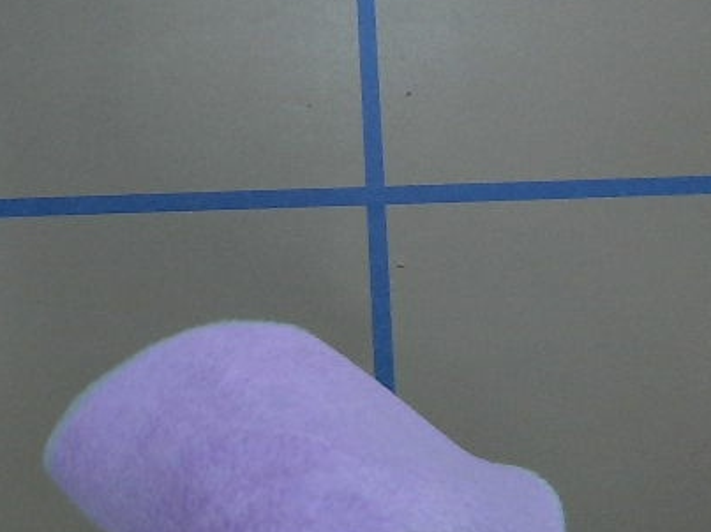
Operator: Range to point column 387, row 136? Use a full sentence.
Robot: As far as I can tell, point column 387, row 136 is 0.44 m from the camera.
Operator: What's the camera depth reading for point column 517, row 247? Use a full sentence.
Robot: In camera coordinates, point column 517, row 247 has a depth of 0.44 m.
Operator: How far from point column 18, row 242 is point column 431, row 369? Use a full sentence.
Robot: The distance from point column 431, row 369 to point column 18, row 242 is 0.22 m.
Operator: How far away from the viewer does point column 606, row 219 sit? Use a full sentence.
Robot: The z-distance from the camera to point column 606, row 219 is 0.45 m.
Operator: Depth of point column 581, row 155 from the viewer? Use a full sentence.
Robot: Point column 581, row 155 appears at a camera distance of 0.45 m.
Operator: Judging from the image, how far is point column 606, row 219 from point column 581, row 155? Use a full sentence.
Robot: Taking depth into account, point column 606, row 219 and point column 581, row 155 are 0.04 m apart.
Operator: Give me the range from the camera to point column 696, row 430. Use a full sentence.
Robot: Seen from the camera, point column 696, row 430 lies at a depth of 0.44 m.
